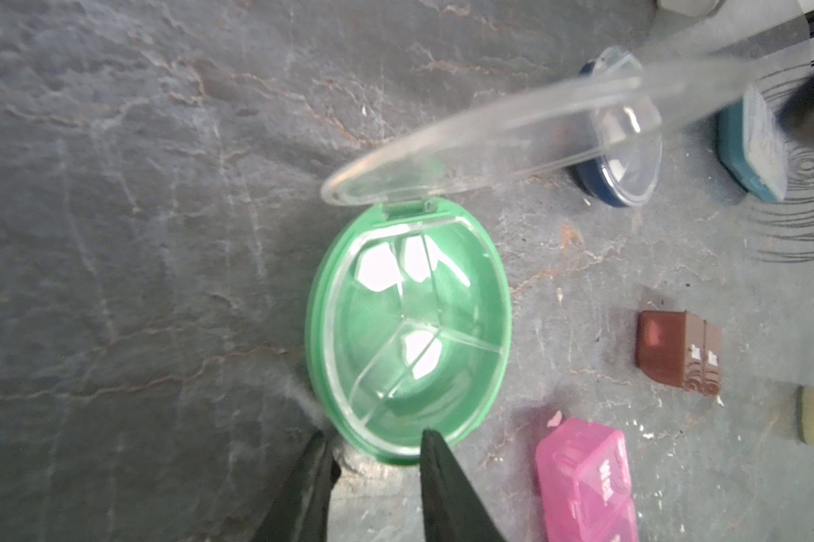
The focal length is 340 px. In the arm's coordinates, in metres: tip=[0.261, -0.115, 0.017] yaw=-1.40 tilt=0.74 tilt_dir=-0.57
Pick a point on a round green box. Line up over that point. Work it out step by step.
Round green box: at (409, 333)
Going straight down, the gripper lands at: (374, 442)
Offset right in the picture ≈ 0.016 m
Offset up in the picture ≈ 0.026 m
Picture right, in the arm's axes = (cos(yaw), sin(yaw)) = (cos(-1.40), sin(-1.40)) = (0.170, -0.985)
Picture up, in the arm's axes = (-sin(yaw), cos(yaw)) = (0.985, 0.170)
Move = offset right · picture right + offset up · picture up = 0.016 · (0.170, -0.985) + 0.026 · (0.985, 0.170) = (0.028, -0.011) m
Target = tip + move = (0.261, -0.115) + (0.028, -0.011) = (0.289, -0.126) m
Length of the move = √(0.028² + (-0.011)²) = 0.030 m
Lined up to begin with (within 0.02 m)? 0.030 ≥ 0.02, so no
